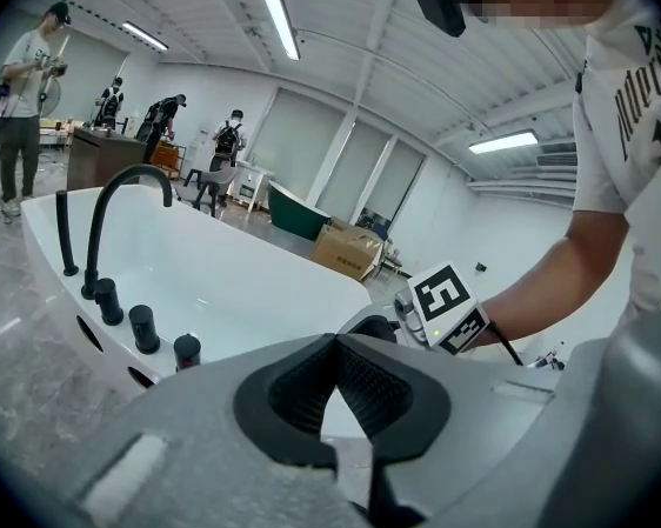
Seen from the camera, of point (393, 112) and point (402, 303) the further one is point (393, 112).
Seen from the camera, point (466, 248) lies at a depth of 10.9 feet.
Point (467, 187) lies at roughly 10.8 feet from the camera.
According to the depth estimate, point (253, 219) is 9.5 feet from the camera.
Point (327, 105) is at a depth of 9.2 feet.
